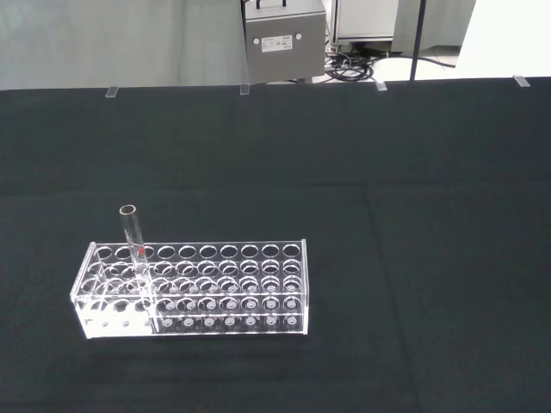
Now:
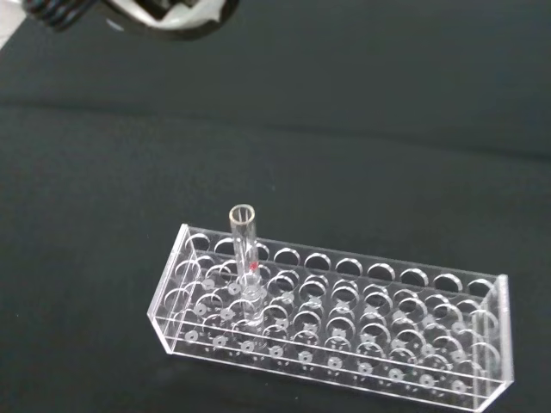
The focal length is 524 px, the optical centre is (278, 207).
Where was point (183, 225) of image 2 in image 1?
[92, 242]
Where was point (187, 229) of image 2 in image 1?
[94, 244]
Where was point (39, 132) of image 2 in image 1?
out of view
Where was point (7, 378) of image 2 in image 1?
out of view
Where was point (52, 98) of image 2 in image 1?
out of view
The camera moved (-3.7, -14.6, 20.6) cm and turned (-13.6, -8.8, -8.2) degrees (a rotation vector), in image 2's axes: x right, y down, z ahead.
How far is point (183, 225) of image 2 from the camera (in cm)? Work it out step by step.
Match in image 1: (92, 242)
Lens distortion: small
With the camera's turn undone = (92, 242) rotated by (13.6, 8.8, 8.2) degrees = (182, 97)
Shift in y = 97 - 225 = -128 px
Pixels from centre = 97 - 207 = -110 px
Depth = (focal length × move down - pixels from centre × move ahead) / shift = (524 × (-14.6) - (-110) × 20.6) / (-128) = (-7650.4 - (-2266)) / (-128) = -5384.4 / (-128) = 42.1 cm
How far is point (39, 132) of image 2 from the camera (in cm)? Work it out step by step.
Match in image 1: out of view, so can't triangulate
Estimated depth ≈ 58.9 cm
